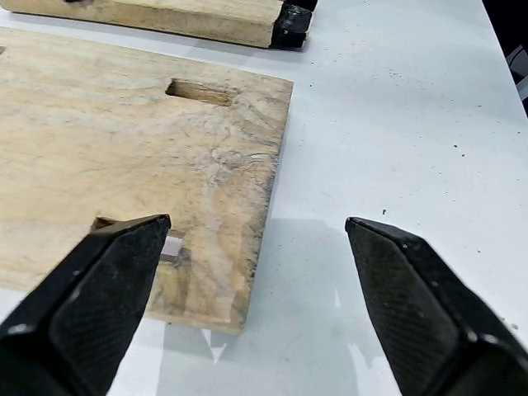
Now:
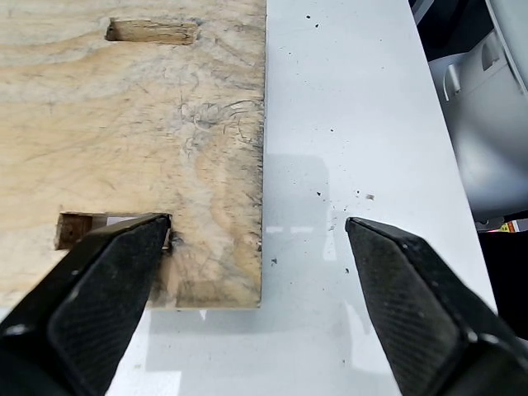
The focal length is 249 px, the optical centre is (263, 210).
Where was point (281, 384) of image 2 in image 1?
out of view
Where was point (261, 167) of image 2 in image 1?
moved
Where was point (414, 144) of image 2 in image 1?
out of view
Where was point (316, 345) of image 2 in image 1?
out of view
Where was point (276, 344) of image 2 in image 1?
out of view
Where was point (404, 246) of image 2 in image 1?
on the gripper
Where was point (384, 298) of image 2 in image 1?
on the gripper
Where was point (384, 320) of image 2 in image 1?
on the gripper
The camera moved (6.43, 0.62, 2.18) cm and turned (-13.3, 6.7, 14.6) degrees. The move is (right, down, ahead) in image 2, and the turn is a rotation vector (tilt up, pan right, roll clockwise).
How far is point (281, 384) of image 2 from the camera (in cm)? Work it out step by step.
Match in image 1: out of view, so can't triangulate
Depth ≈ 10.1 cm
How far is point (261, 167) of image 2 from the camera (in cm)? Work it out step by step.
Match in image 1: it moved, so can't triangulate
Depth ≈ 9.9 cm
